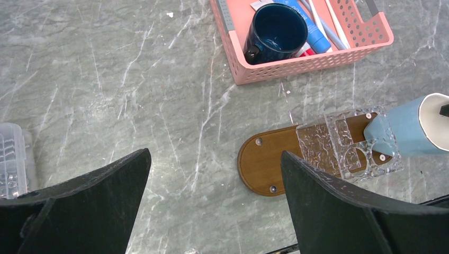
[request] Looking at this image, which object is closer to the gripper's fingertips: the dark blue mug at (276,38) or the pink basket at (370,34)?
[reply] The dark blue mug
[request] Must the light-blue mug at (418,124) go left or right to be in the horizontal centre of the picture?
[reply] Left
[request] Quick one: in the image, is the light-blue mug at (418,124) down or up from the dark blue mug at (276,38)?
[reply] Down
